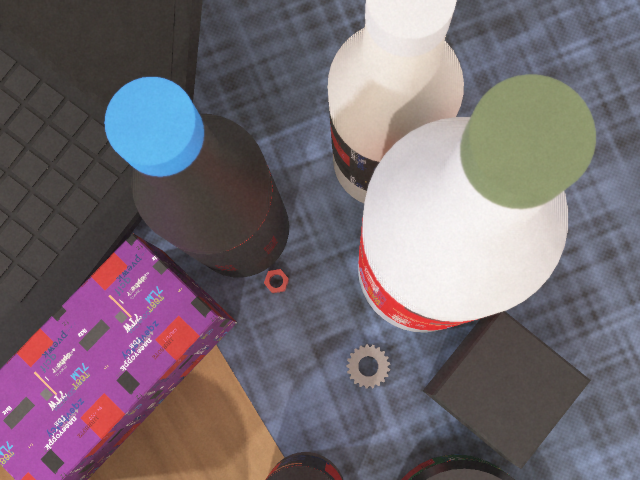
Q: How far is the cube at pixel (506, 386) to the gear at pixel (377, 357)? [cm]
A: 8 cm
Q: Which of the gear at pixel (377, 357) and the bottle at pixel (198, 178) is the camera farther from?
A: The gear
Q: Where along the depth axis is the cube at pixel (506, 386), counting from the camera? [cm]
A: 43 cm
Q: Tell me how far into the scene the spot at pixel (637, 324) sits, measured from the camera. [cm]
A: 49 cm
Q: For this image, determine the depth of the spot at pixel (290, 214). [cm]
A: 51 cm
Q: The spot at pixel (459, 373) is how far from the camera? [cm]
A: 43 cm
